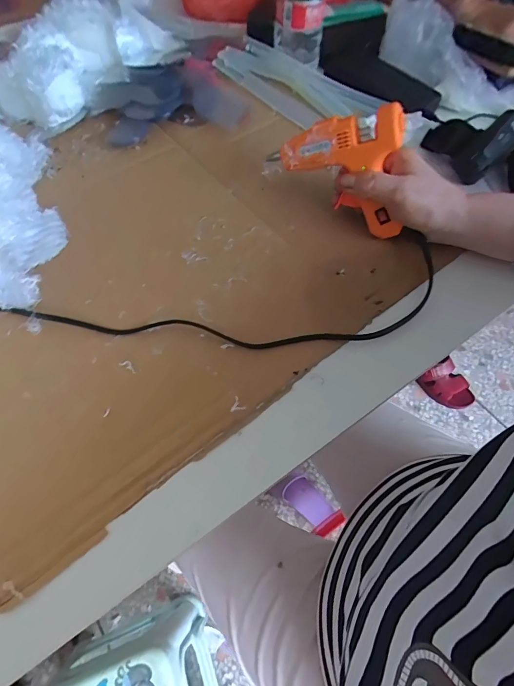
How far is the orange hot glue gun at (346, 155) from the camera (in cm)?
36.1
